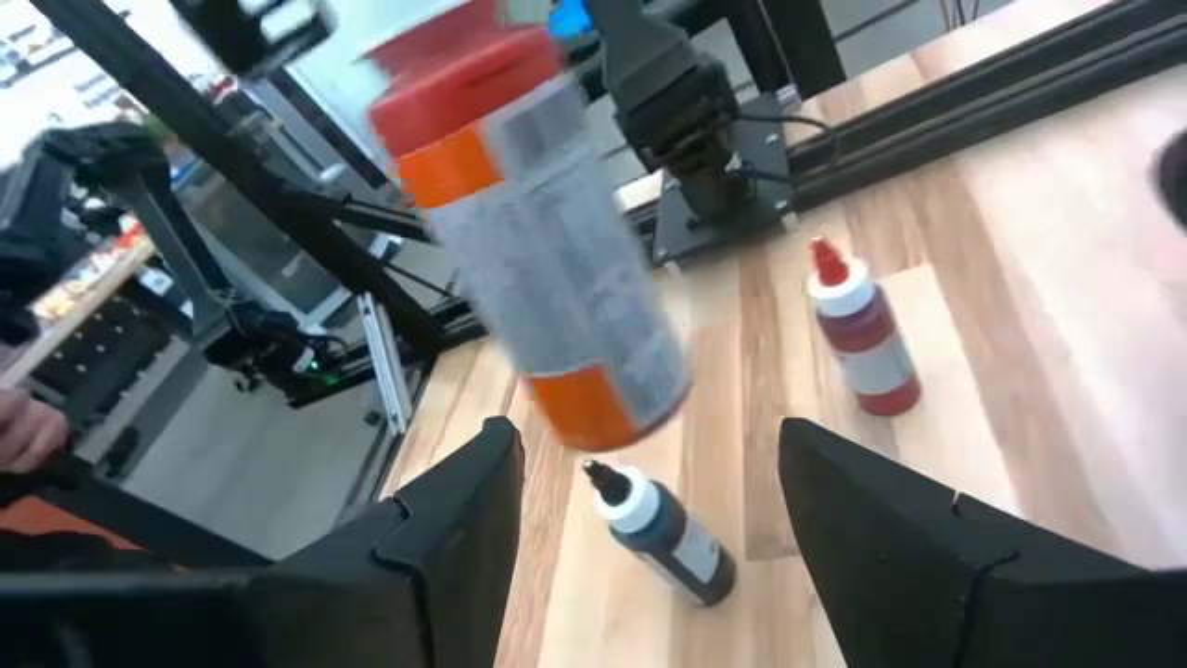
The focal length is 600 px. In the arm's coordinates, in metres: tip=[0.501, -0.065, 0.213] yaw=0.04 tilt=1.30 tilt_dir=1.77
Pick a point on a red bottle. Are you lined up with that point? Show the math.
Red bottle: pixel (855, 316)
Where the gripper would land if it went straight down: below the image
Offset right in the image ≈ 0.055 m
Offset up in the image ≈ 0.157 m
Image right, in the arm's axes = (cos(yaw), sin(yaw)) = (cos(0.04), sin(0.04)) = (0.999, 0.040)
Image up, in the arm's axes = (-sin(yaw), cos(yaw)) = (-0.040, 0.999)
Move = offset right × image right + offset up × image up = 0.055 × (0.999, 0.040) + 0.157 × (-0.040, 0.999) = (0.049, 0.159) m
New position = tip + move = (0.501, -0.065) + (0.049, 0.159) = (0.550, 0.094) m
Length of the move = √(0.049² + 0.159²) = 0.166 m
Lined up (within 0.02 m)? 0.166 ≥ 0.02, so no
